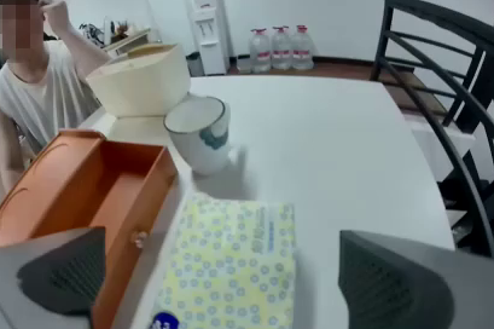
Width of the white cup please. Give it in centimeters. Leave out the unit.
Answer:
7
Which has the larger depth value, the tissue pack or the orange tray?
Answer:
orange tray
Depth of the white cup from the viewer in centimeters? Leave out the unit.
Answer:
20
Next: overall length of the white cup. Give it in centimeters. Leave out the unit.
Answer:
11
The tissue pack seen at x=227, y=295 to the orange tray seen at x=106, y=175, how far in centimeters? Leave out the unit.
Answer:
25
